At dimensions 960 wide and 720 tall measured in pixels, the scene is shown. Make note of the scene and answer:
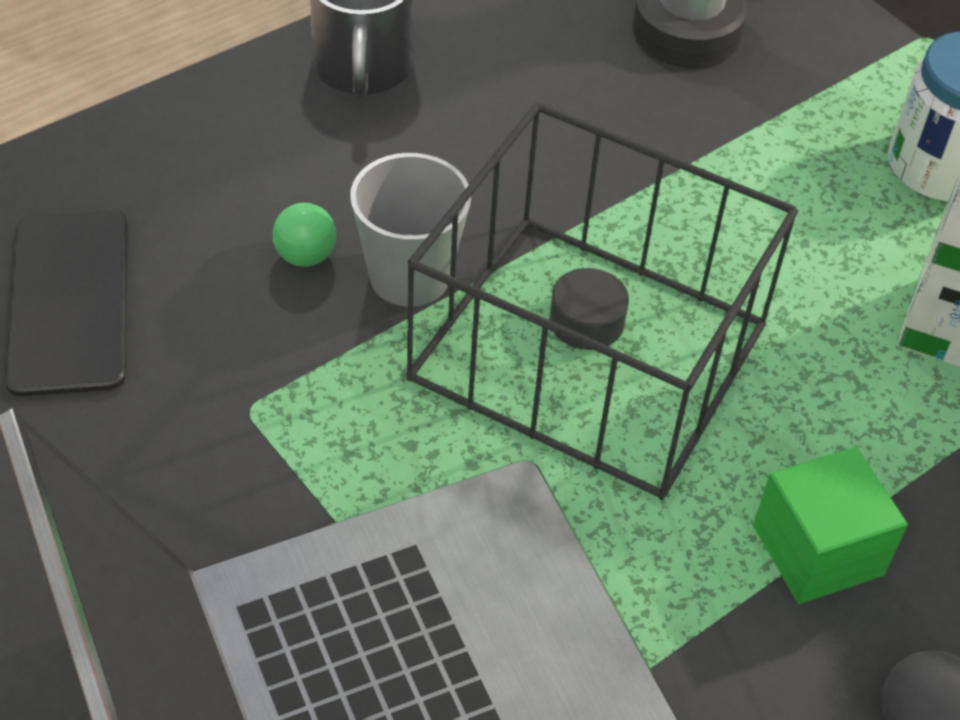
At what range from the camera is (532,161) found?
107.8 centimetres

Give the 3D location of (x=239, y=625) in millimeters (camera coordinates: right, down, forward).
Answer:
(-136, 150, 905)

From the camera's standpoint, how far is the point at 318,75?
47.85 inches

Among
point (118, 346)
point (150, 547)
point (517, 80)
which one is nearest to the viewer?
point (150, 547)

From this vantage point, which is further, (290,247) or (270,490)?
(290,247)

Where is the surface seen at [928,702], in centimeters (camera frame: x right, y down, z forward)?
(23.9, 18.2, 85.1)

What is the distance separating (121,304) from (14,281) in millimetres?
75

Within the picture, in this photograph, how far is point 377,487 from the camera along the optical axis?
98.3 centimetres

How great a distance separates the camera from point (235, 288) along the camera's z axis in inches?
42.51

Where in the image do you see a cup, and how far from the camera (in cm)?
(407, 210), 108.5 cm

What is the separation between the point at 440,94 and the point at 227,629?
0.482 meters

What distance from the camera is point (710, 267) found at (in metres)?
1.063

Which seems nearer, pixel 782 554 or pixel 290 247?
pixel 782 554

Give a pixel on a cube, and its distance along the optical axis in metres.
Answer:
[828,524], 0.910 metres

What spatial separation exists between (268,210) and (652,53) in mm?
333

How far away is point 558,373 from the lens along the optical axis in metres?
1.045

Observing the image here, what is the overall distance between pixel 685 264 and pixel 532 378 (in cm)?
15.1

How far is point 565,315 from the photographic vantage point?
1.042m

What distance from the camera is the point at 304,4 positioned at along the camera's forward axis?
104.06 inches
